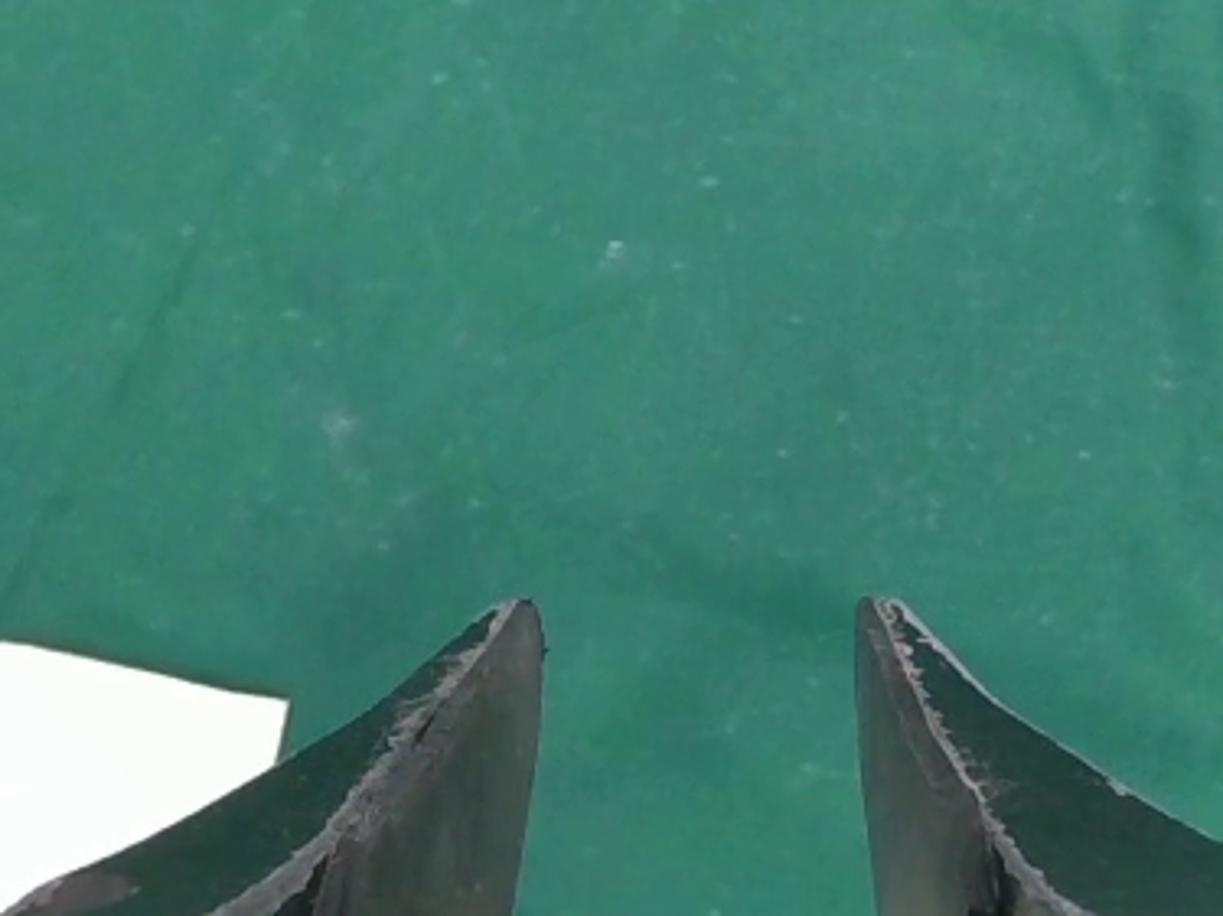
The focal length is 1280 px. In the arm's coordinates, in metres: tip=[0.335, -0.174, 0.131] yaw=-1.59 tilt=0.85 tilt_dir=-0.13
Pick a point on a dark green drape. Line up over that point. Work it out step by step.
Dark green drape: pixel (849, 203)
Where the gripper would land: (649, 524)
Gap right in the picture ≈ 0.041 m
Gap up in the picture ≈ 0.068 m
Picture right, in the arm's axes = (cos(yaw), sin(yaw)) = (cos(-1.59), sin(-1.59)) = (-0.019, -1.000)
Picture up, in the arm's axes = (-sin(yaw), cos(yaw)) = (1.000, -0.019)
Move = gap right × picture right + gap up × picture up = 0.041 × (-0.019, -1.000) + 0.068 × (1.000, -0.019) = (0.067, -0.042) m
Goal = tip + move = (0.335, -0.174) + (0.067, -0.042) = (0.402, -0.216) m
Distance to move = √(0.067² + (-0.042)²) = 0.079 m
Lined up before moving (within 0.02 m)? 0.079 ≥ 0.02, so no
